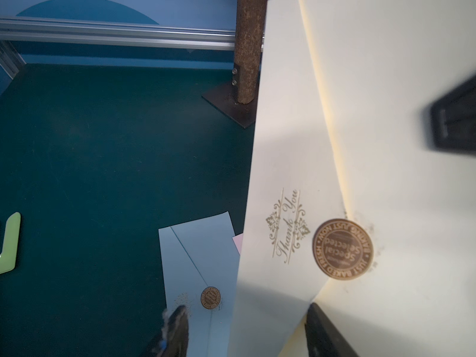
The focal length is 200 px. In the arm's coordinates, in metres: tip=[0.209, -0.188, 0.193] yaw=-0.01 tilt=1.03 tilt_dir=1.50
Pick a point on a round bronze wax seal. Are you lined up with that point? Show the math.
Round bronze wax seal: at (209, 295)
Where the gripper would land if it went straight down: (231, 320)
Gap right in the image: about -0.029 m
Gap up in the image: about 0.027 m
Image right, in the arm's axes = (cos(yaw), sin(yaw)) = (cos(-0.01), sin(-0.01)) = (1.000, -0.010)
Image up, in the arm's axes = (-sin(yaw), cos(yaw)) = (0.010, 1.000)
Move = gap right * image right + gap up * image up = -0.029 * (1.000, -0.010) + 0.027 * (0.010, 1.000) = (-0.029, 0.027) m
New position = tip + move = (0.209, -0.188) + (-0.029, 0.027) = (0.180, -0.161) m
Distance to move = sqrt((-0.029)^2 + 0.027^2) = 0.040 m
Lined up (within 0.02 m)? 0.040 >= 0.02, so no
